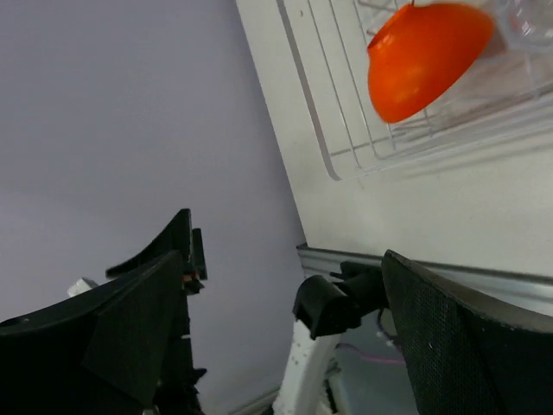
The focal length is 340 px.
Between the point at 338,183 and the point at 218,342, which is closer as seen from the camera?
the point at 338,183

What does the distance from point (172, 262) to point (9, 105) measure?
69.3cm

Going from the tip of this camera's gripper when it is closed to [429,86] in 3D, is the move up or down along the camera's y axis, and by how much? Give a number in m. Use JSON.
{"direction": "up", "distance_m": 0.118}

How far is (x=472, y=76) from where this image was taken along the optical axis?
0.33 metres

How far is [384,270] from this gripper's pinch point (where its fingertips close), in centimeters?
4.6

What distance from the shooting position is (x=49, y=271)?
0.64 metres

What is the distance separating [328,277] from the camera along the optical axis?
2.375ft

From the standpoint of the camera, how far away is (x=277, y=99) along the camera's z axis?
70.3cm

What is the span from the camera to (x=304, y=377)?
505 millimetres

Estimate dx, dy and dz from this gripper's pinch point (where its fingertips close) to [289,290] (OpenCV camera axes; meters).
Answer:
(0.015, 0.176, 0.696)

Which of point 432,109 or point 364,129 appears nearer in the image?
point 432,109

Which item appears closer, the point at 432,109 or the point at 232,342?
the point at 432,109

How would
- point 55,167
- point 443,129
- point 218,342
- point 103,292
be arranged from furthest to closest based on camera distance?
point 218,342
point 55,167
point 443,129
point 103,292

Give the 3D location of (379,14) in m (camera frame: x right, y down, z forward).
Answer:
(0.115, -0.238, 0.403)

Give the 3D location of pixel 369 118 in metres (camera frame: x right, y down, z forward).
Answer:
(0.120, -0.132, 0.473)

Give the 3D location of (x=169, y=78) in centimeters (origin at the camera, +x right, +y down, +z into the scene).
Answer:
(-24.6, -29.1, 73.0)

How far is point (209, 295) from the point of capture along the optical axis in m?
0.77

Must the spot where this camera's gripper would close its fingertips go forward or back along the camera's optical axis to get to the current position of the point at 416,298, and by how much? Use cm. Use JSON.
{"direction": "back", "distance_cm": 3.9}

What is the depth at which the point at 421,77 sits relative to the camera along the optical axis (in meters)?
0.27

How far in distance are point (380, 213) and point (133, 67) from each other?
0.58 m

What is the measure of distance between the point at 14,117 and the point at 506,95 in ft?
2.51

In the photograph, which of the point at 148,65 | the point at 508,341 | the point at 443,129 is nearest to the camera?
the point at 508,341

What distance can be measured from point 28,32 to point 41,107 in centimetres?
13.8

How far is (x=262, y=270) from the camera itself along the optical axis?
0.82 meters

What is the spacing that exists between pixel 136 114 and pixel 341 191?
0.45 meters

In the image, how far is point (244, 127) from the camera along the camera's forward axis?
79.9cm

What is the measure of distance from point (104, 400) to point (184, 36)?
0.81m
